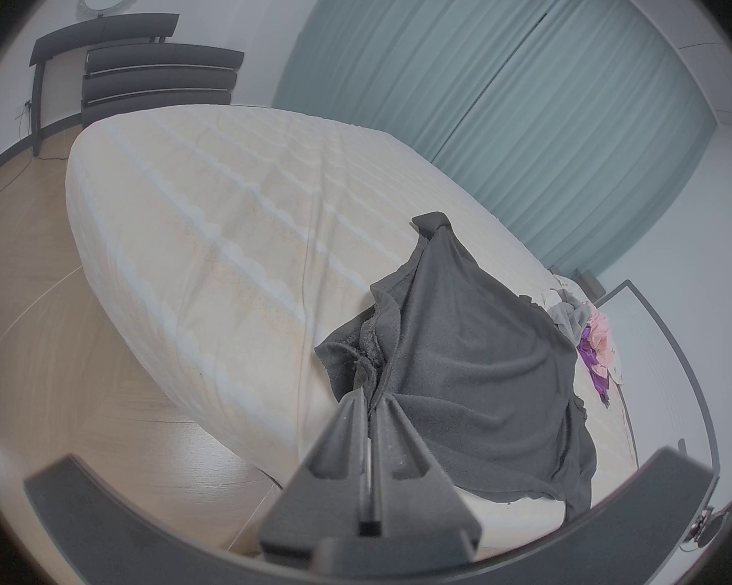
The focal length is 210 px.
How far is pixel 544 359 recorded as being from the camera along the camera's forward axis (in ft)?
0.977

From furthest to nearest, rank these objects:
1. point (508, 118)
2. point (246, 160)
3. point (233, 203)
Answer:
point (508, 118), point (246, 160), point (233, 203)

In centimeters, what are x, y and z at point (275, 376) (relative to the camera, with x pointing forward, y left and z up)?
(12.7, 5.8, -5.4)

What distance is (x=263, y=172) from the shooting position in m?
0.241

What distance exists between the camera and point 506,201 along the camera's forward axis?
4.375ft

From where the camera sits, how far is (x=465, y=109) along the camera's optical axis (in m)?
1.094

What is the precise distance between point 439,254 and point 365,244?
121 millimetres

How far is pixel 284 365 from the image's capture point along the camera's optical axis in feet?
0.439

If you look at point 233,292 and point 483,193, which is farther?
point 483,193

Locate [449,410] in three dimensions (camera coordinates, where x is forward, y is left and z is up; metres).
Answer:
(0.148, -0.064, -0.092)

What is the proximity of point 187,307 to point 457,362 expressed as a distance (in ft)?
0.742

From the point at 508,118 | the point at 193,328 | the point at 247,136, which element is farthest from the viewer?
the point at 508,118

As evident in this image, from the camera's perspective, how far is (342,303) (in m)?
0.186

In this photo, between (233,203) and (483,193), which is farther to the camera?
(483,193)

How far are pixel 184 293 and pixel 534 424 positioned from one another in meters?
0.376

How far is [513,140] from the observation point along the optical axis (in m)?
1.082

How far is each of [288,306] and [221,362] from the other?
0.205ft

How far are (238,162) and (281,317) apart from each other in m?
0.230

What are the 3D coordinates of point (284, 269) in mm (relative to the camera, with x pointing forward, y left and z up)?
(176, 70, 19)

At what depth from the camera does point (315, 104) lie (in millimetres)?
1450

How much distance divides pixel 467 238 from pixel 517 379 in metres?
0.364

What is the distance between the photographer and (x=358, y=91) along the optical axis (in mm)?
1279

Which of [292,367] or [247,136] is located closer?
[292,367]
